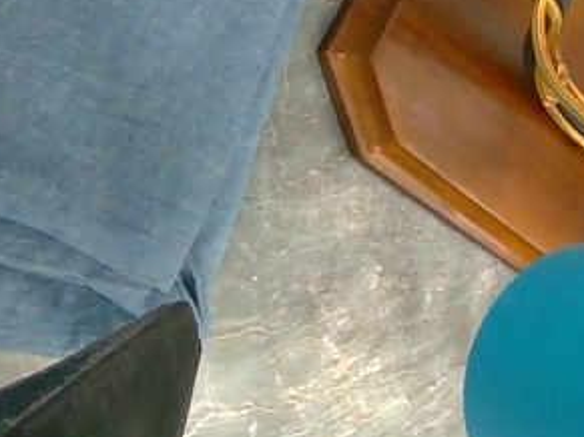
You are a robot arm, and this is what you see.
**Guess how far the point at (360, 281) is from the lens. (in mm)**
321

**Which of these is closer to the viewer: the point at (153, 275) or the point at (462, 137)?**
point at (153, 275)

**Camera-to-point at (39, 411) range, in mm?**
98

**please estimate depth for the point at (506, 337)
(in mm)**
176

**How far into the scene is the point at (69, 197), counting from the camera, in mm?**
230

